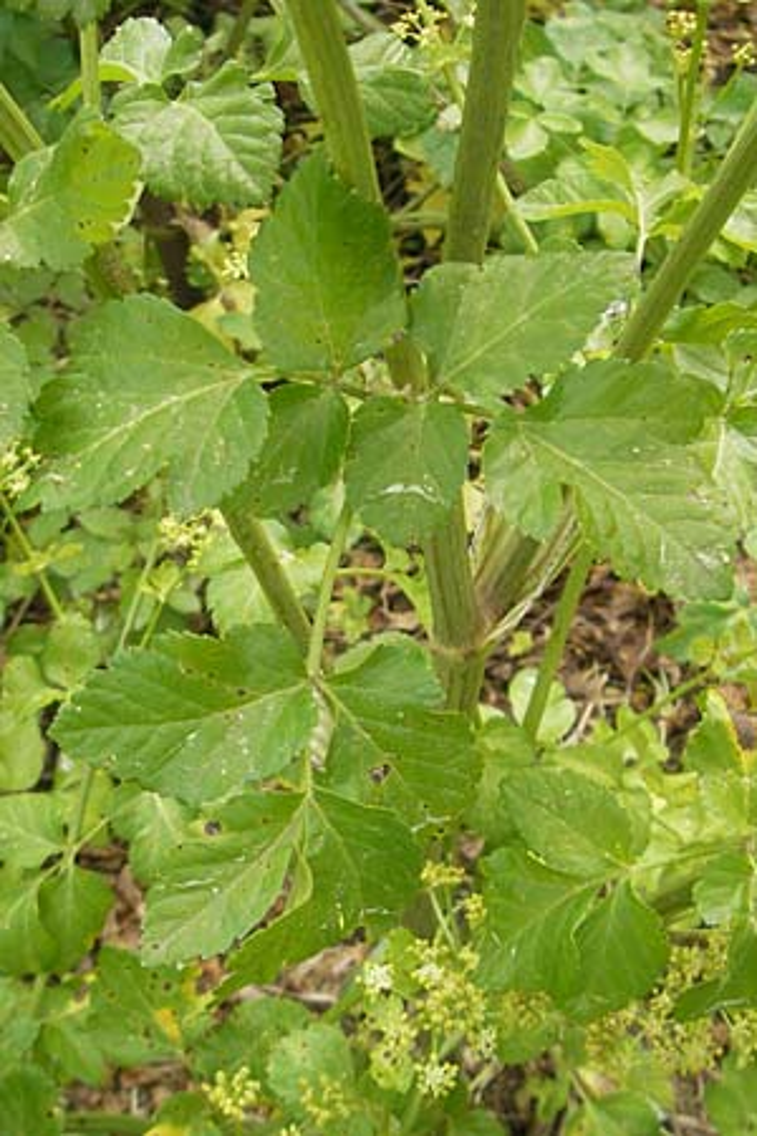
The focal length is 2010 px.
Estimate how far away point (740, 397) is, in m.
0.624
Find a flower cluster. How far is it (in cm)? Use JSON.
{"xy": [425, 1011], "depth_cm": 72.1}
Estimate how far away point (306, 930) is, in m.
0.548
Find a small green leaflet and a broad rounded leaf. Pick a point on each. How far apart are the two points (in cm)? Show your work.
Small green leaflet: pixel (195, 713), depth ≈ 54.2 cm
Broad rounded leaf: pixel (147, 410), depth ≈ 51.1 cm
Offset across the image ≈ 8.0 cm
Depth offset = 54.2 − 51.1 = 3.1 cm
Distance = √(offset across the image² + depth offset²) = √(8.0² + 3.1²) = 8.6 cm
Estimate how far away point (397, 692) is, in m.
0.549
